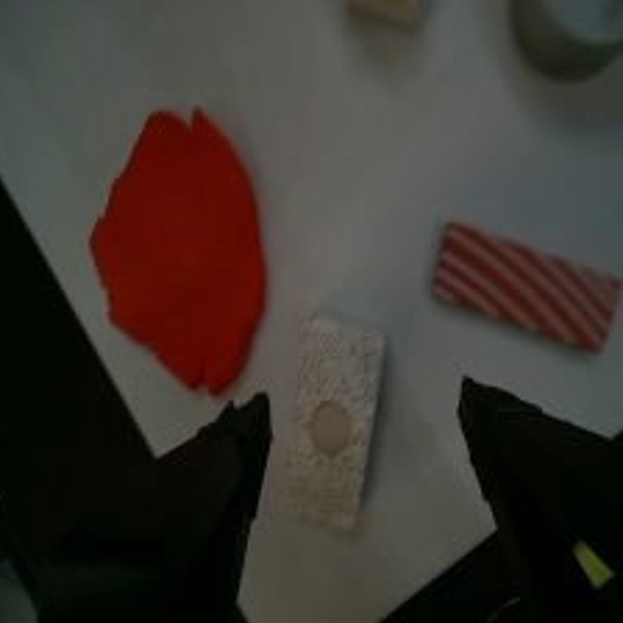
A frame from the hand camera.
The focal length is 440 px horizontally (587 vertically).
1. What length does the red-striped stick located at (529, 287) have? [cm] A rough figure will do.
8
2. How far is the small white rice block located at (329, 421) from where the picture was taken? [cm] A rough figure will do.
20
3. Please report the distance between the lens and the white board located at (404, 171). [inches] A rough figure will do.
8
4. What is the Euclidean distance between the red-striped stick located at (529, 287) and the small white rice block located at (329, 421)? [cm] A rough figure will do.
10
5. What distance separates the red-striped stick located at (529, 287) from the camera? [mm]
186
